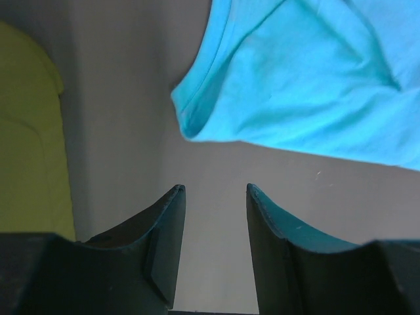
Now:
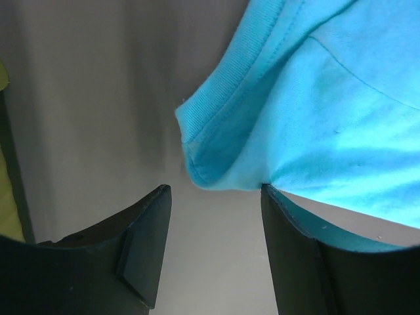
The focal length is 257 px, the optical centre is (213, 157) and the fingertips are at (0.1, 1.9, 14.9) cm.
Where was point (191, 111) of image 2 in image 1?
[180, 92]
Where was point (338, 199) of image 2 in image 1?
[281, 143]
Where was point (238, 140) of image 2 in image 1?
[211, 109]
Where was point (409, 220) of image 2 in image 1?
[330, 152]
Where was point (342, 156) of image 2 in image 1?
[276, 112]
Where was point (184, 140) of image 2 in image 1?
[178, 112]
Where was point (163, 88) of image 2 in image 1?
[162, 81]
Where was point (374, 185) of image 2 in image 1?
[302, 130]
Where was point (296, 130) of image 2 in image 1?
[244, 98]
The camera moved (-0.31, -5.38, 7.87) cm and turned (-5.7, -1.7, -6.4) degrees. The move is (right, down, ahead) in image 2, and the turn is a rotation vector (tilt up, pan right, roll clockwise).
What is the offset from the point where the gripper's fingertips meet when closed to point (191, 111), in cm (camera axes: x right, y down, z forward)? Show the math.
Same point in image 1: (180, 92)
Lens distortion: small
With the camera's turn undone = (180, 92) rotated by (5.7, 1.7, 6.4) degrees = (196, 61)
Shift in y = 61 - 111 = -50 px
Pixels from centre = 61 - 157 = -96 px
Depth = (focal length * move down - pixels from centre * move ahead) / shift = (257 * (-5.38) - (-96) * 7.87) / (-50) = (-1382.66 - (-755.52)) / (-50) = -627.14 / (-50) = 12.5 cm
Right of the camera = (x - centre x) * depth / focal length = (191 - 213) * 12.5 / 257 = -1.1 cm
Down from the camera = (y - centre y) * depth / focal length = (111 - 157) * 12.5 / 257 = -2.2 cm
Offset = (right, down, depth) - fingertips = (-1.1, -2.2, 12.5) - (0.1, 1.9, 14.9) = (-1.2, -4.1, -2.4) cm
Would the fingertips close on that exact spot? no
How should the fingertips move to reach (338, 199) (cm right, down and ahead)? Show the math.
Same point in image 1: (281, 143)
Lens distortion: small
With the camera's turn undone = (281, 143) rotated by (5.7, 1.7, 6.4) degrees = (292, 125)
Shift in y = 125 - 199 = -74 px
Pixels from centre = 125 - 157 = -32 px
Depth = (focal length * move down - pixels from centre * move ahead) / shift = (257 * (-5.38) - (-32) * 7.87) / (-74) = (-1382.66 - (-251.84)) / (-74) = -1130.82 / (-74) = 15.3 cm
Right of the camera = (x - centre x) * depth / focal length = (338 - 213) * 15.3 / 257 = 7.4 cm
Down from the camera = (y - centre y) * depth / focal length = (199 - 157) * 15.3 / 257 = 2.5 cm
Offset = (right, down, depth) - fingertips = (7.4, 2.5, 15.3) - (0.1, 1.9, 14.9) = (7.3, 0.6, 0.4) cm
Would the fingertips close on that exact spot? no
